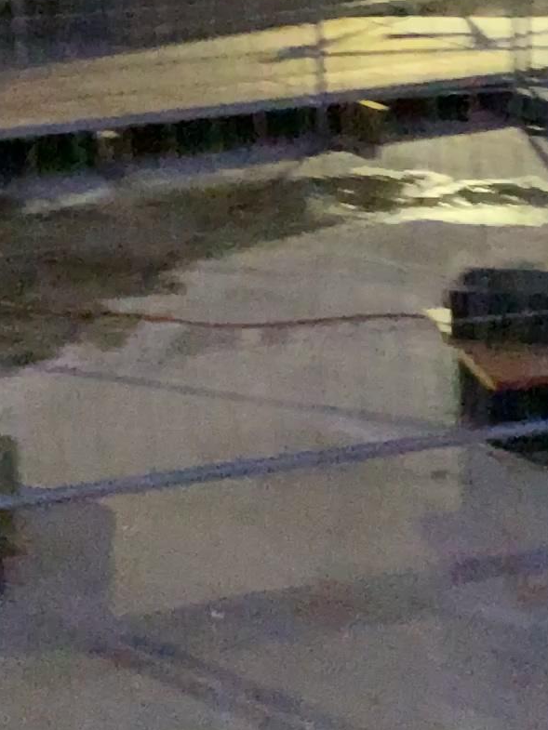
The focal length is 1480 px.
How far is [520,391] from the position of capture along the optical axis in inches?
158

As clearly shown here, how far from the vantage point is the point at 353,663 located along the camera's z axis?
3107 millimetres

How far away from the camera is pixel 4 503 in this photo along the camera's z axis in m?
3.92

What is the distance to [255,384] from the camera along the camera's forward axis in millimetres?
4507

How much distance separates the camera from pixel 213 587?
136 inches

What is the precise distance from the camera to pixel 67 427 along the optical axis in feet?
14.2

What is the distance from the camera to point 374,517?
147 inches
